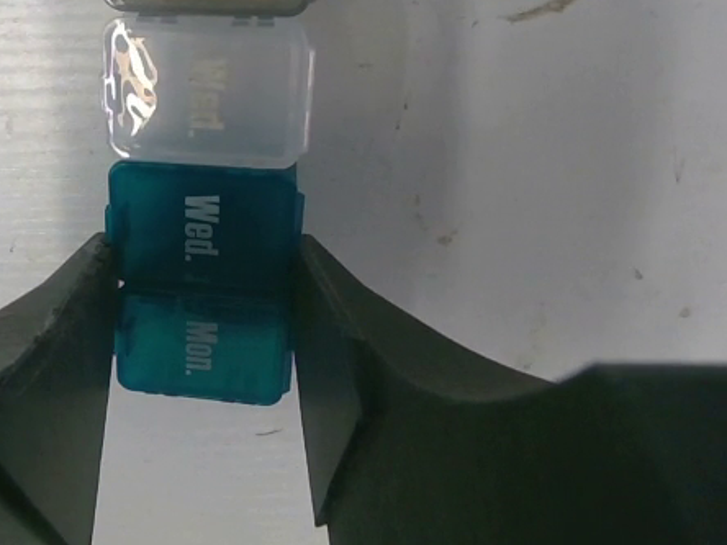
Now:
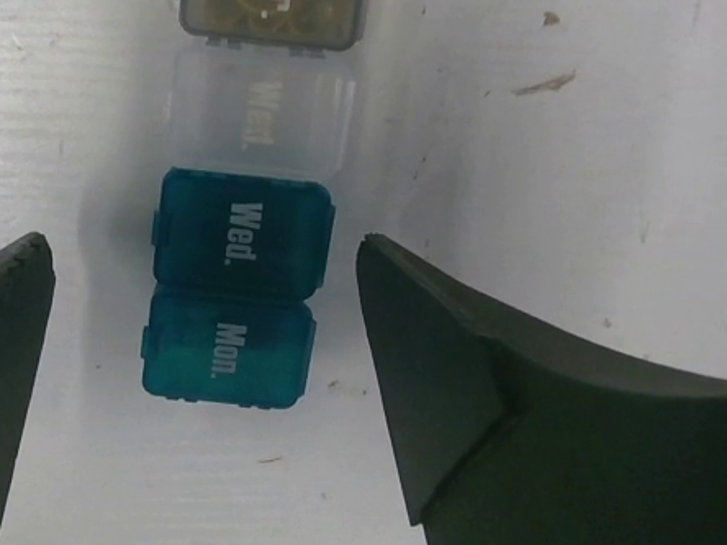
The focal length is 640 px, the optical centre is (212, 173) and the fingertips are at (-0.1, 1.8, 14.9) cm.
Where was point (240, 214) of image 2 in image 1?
[195, 207]
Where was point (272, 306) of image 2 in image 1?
[243, 302]
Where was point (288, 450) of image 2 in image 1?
[285, 423]
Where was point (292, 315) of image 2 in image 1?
[264, 309]
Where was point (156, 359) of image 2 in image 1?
[128, 356]
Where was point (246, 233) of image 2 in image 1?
[204, 227]
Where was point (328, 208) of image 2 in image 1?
[294, 196]
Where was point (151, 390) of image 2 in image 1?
[127, 386]
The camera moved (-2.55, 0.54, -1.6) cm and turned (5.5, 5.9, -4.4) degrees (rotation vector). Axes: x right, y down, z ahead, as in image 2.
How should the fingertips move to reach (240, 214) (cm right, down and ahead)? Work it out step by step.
Match in image 1: (195, 207)
Lens distortion: small
Corrected for the turn = (195, 207) rotated by (-5.5, -5.9, 4.4) degrees = (123, 266)
Disparity in x = 123 - 240 = -117 px
Pixels from centre = 123 - 212 = -89 px
Depth = (focal length * move right - pixels from centre * move ahead) / disparity = (640 * (-2.55) - (-89) * (-1.6)) / (-117) = (-1632 - 142.4) / (-117) = -1774.4 / (-117) = 15.2 cm
Right of the camera = (x - centre x) * depth / focal length = (240 - 212) * 15.2 / 640 = 0.7 cm
Down from the camera = (y - centre y) * depth / focal length = (214 - 173) * 15.2 / 640 = 1.0 cm
From the fingertips = (right, down, depth) - fingertips = (0.7, 1.0, 15.2) - (-0.1, 1.8, 14.9) = (0.8, -0.8, 0.3) cm
Between the fingers? maybe
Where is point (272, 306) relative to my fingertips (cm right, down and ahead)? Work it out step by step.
Match in image 1: (243, 302)
Lens distortion: small
Corrected for the turn = (243, 302) rotated by (-5.5, -5.9, 4.4) degrees = (164, 367)
Disparity in x = 164 - 272 = -108 px
Pixels from centre = 164 - 212 = -48 px
Depth = (focal length * move right - pixels from centre * move ahead) / disparity = (640 * (-2.55) - (-48) * (-1.6)) / (-108) = (-1632 - 76.8) / (-108) = -1708.8 / (-108) = 15.8 cm
Right of the camera = (x - centre x) * depth / focal length = (272 - 212) * 15.8 / 640 = 1.5 cm
Down from the camera = (y - centre y) * depth / focal length = (306 - 173) * 15.8 / 640 = 3.3 cm
From the fingertips = (right, down, depth) - fingertips = (1.5, 3.3, 15.8) - (-0.1, 1.8, 14.9) = (1.6, 1.5, 0.9) cm
Between the fingers? maybe
